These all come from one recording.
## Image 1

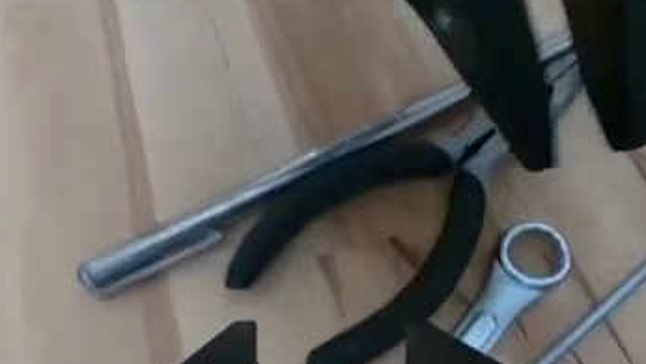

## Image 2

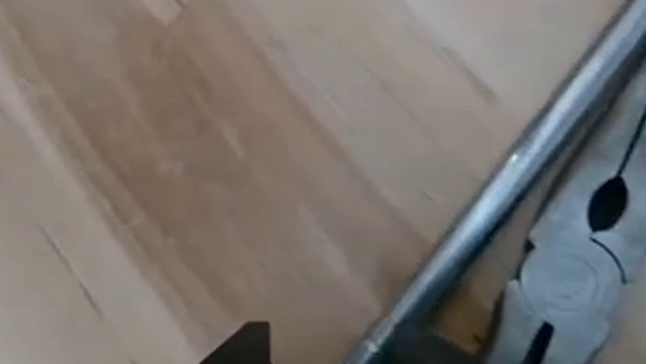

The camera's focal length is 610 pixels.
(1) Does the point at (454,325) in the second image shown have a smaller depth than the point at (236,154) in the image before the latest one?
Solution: Yes.
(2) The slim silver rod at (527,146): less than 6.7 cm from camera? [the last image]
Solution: No.
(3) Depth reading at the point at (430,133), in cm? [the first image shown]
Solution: 20.4 cm.
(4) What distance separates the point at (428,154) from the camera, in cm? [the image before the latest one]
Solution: 19.0 cm.
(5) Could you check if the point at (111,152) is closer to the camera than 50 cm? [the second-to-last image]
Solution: Yes.
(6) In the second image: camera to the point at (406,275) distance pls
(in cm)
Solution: 12.1 cm.
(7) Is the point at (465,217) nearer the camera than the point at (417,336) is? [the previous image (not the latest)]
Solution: No.
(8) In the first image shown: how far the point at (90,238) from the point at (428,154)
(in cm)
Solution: 10.8 cm.
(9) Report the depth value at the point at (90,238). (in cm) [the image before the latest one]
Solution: 18.2 cm.
